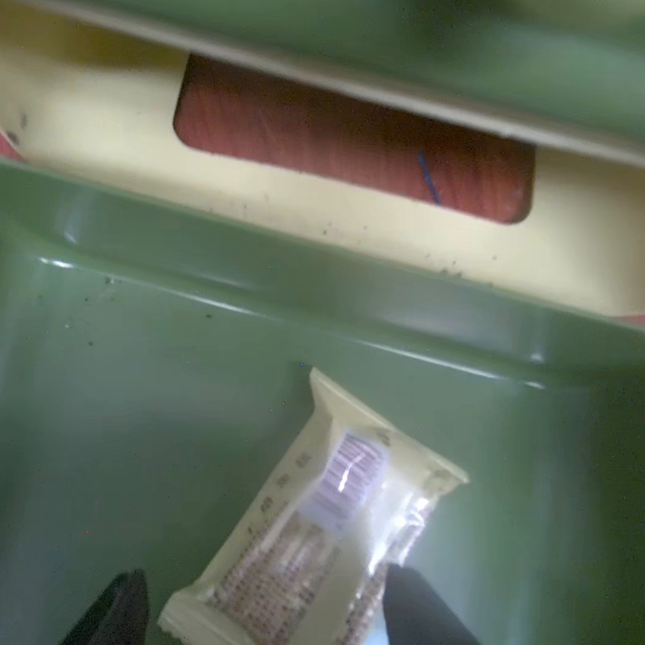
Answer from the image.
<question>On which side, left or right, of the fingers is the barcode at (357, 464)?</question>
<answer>That's right.</answer>
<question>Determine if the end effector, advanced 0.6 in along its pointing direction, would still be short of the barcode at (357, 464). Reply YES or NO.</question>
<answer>YES.</answer>
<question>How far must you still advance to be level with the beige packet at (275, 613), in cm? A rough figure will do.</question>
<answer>Approximately 1 cm.</answer>
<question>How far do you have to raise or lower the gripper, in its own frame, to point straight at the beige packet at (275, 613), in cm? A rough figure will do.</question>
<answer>Go 3 cm down.</answer>
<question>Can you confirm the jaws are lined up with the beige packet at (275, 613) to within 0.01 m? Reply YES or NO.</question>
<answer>NO.</answer>
